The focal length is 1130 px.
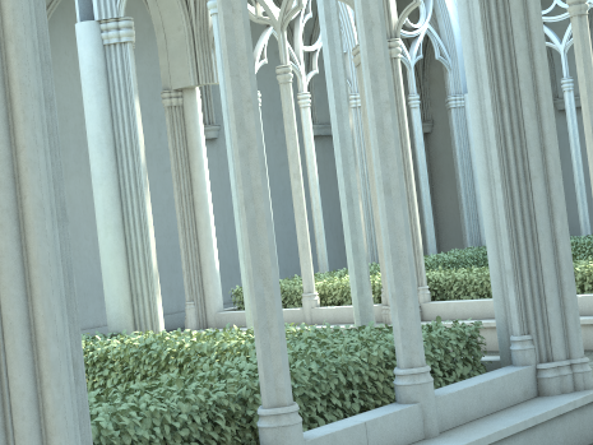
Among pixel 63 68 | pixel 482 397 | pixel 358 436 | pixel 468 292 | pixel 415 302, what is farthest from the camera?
pixel 63 68

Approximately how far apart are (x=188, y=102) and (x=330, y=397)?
420 inches

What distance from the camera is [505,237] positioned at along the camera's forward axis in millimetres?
8282

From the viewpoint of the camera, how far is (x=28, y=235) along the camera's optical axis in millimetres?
4868

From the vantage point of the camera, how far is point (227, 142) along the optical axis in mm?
10438

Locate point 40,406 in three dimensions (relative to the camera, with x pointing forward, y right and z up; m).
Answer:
(4.89, -1.11, -0.79)

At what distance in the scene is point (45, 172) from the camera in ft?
16.1

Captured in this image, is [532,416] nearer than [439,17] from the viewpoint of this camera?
Yes

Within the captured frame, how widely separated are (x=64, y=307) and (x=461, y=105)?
19.0 metres

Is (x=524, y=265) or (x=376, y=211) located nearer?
(x=524, y=265)

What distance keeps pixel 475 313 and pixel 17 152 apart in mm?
10086

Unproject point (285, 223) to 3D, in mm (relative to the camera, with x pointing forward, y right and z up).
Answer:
(25358, -260, -25)

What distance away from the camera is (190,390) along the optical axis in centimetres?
668

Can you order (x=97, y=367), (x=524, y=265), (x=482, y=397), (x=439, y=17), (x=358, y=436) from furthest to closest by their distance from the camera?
(x=439, y=17), (x=97, y=367), (x=524, y=265), (x=482, y=397), (x=358, y=436)

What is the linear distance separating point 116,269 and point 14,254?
648cm

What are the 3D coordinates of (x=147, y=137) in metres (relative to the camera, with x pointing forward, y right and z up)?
(22.52, -2.99, 1.71)

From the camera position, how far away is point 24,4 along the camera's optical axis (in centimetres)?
490

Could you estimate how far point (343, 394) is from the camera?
24.3 ft

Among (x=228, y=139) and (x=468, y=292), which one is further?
(x=468, y=292)

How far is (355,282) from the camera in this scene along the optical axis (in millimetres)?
9568

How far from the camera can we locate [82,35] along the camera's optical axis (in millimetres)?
11321

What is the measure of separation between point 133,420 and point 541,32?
431 cm

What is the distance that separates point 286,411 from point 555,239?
302cm
